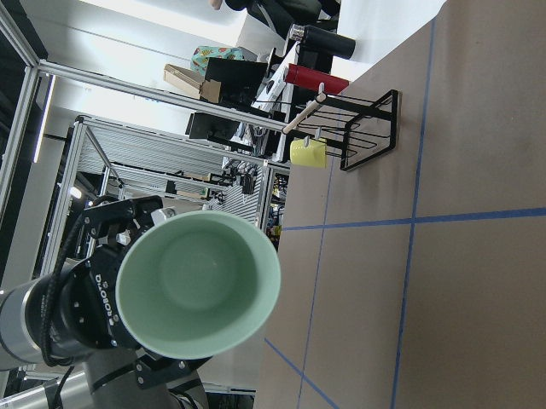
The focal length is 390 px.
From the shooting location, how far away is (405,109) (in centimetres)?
79.8

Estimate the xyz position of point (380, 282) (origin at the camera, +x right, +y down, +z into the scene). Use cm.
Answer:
(21.0, 15.6, 77.3)

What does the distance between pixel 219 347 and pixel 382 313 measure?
1.919 feet

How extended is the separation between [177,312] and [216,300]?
28mm

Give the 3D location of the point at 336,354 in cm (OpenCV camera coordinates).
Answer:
(14.3, 34.4, 89.1)

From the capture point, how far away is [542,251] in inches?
18.03

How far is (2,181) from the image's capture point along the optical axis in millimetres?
1177

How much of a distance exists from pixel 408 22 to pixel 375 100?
29.5 cm

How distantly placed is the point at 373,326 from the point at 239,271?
57.4 centimetres

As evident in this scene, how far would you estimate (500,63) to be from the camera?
22.55 inches

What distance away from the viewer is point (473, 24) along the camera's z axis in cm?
64.5

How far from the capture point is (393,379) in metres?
0.677

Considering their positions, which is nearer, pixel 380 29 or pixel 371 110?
pixel 371 110

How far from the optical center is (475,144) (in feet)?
1.944

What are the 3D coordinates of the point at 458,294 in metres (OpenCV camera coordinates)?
(0.270, 0.133, 0.572)

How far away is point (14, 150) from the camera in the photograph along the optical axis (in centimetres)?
120.3

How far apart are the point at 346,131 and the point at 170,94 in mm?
736

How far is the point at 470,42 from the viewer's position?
644 mm

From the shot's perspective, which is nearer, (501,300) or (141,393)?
(141,393)

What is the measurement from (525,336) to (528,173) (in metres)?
0.199

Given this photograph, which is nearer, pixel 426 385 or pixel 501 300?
pixel 501 300

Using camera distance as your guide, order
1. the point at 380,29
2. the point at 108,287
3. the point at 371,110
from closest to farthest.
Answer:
the point at 108,287 < the point at 371,110 < the point at 380,29

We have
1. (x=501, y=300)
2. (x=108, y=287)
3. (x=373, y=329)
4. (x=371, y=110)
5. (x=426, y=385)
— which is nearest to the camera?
(x=108, y=287)
